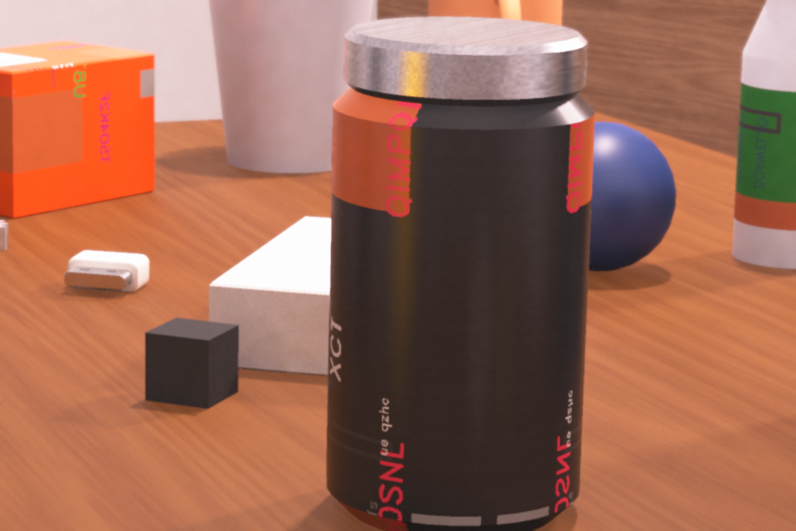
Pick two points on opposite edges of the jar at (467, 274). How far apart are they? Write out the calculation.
Real size ~ 6.6 cm
Edges: (330, 272), (588, 276)
Apparent size = sqrt((588 - 330)**2 + (276 - 272)**2) = 258 px
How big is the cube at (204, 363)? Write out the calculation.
Real size ~ 2.9 cm
Edges: (145, 363), (238, 363)
Apparent size = 238 - 145 = 93 px
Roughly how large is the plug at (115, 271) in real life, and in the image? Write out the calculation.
Real size ~ 3.0 cm
Edges: (67, 268), (149, 274)
Apparent size = sqrt((149 - 67)**2 + (274 - 268)**2) = 82 px
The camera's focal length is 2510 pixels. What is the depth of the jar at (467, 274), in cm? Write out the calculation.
Depth = focal length * real size / apparent size = 2510 * 6.6 / 258 = 64.2 cm
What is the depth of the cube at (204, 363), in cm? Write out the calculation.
Depth = focal length * real size / apparent size = 2510 * 2.9 / 93 = 78.3 cm
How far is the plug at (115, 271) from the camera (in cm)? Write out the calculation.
Depth = focal length * real size / apparent size = 2510 * 3.0 / 82 = 91.8 cm
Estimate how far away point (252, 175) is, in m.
1.134
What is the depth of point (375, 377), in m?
0.636
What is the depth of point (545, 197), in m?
0.625
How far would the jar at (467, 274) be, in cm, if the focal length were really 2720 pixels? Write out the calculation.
Depth = focal length * real size / apparent size = 2720 * 6.6 / 258 = 69.6 cm
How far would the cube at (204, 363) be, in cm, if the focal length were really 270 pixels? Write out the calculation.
Depth = focal length * real size / apparent size = 270 * 2.9 / 93 = 8.4 cm
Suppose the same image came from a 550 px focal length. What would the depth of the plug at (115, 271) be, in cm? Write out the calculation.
Depth = focal length * real size / apparent size = 550 * 3.0 / 82 = 20.1 cm
